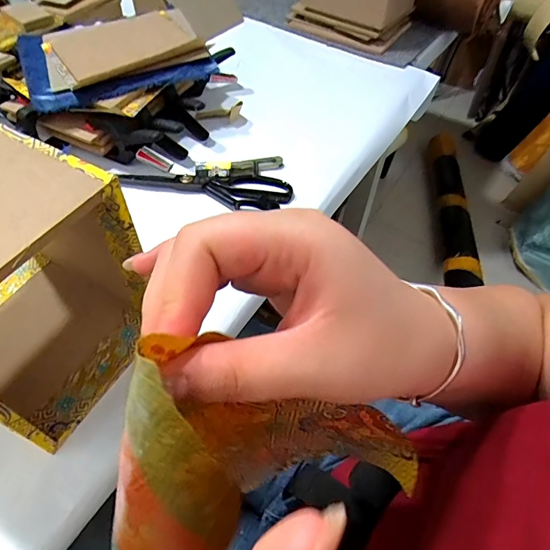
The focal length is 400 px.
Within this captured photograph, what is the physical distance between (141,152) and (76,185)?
27.8cm

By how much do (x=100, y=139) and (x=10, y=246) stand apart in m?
0.336

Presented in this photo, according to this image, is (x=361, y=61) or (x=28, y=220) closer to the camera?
(x=28, y=220)

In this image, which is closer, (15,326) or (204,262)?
(204,262)

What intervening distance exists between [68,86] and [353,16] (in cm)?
71.9

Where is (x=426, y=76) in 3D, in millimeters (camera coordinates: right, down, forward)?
(267, -349, 703)

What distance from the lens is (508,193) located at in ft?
5.114

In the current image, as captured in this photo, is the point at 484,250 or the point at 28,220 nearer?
the point at 28,220

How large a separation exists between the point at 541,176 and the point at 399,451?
1.586 metres

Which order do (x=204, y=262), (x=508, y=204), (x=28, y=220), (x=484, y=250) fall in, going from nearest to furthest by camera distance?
(x=204, y=262), (x=28, y=220), (x=508, y=204), (x=484, y=250)

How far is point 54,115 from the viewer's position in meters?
0.510

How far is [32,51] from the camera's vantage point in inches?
22.02

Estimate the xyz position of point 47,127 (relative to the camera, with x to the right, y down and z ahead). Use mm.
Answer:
(-291, -189, 520)

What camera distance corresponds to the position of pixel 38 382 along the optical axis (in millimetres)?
355

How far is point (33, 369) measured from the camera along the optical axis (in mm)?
363

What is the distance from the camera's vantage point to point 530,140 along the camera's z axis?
1531 millimetres

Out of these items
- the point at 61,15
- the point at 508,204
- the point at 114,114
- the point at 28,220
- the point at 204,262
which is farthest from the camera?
the point at 508,204

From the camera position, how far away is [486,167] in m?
1.664

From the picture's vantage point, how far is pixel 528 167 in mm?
1520

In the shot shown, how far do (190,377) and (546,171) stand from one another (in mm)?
1806

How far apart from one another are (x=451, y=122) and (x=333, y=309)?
6.516 feet

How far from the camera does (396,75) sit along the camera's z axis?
2.387ft

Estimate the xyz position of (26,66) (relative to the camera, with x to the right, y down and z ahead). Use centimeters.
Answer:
(-32.8, -27.5, 53.7)
